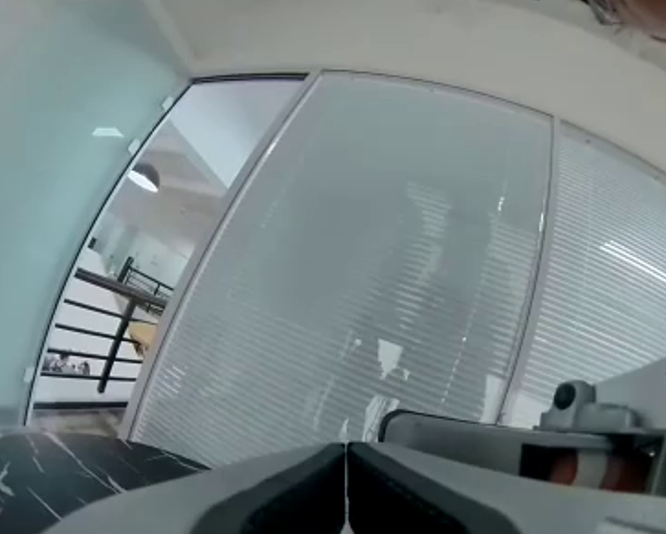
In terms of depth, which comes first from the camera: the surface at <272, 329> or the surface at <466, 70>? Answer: The surface at <272, 329> sits closer.
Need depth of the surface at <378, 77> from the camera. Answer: Roughly 47.8 inches from the viewpoint.
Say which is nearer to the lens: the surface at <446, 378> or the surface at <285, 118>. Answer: Should be the surface at <446, 378>.
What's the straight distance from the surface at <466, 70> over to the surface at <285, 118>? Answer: 32.4 inches or so.
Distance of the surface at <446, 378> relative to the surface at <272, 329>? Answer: About 21.6 inches.
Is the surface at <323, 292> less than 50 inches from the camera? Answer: yes
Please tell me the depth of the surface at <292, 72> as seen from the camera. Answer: Estimated at 53.6 inches.
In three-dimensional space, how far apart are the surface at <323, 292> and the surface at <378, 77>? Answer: The distance is about 42.1 inches.
